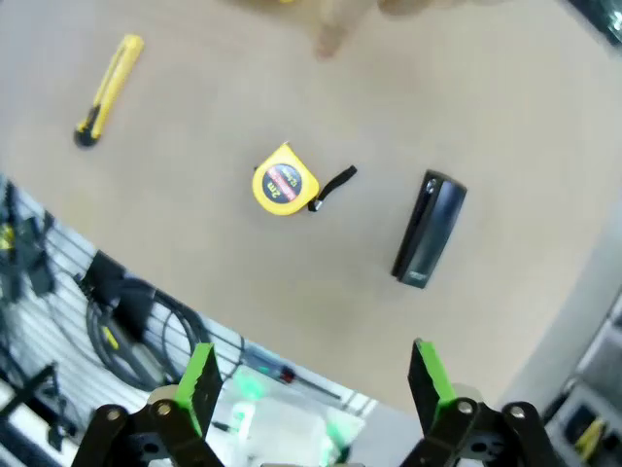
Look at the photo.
Query: the depth at the spot at (398, 381)? No need to be exact. Spell it out.
Result: Forty centimetres
Query: the depth at the spot at (157, 351)? No need to be exact. Spell it out.
Result: Fifty-five centimetres
Query: the depth at the spot at (184, 231)? No need to be exact. Spell it out.
Result: Thirty-seven centimetres
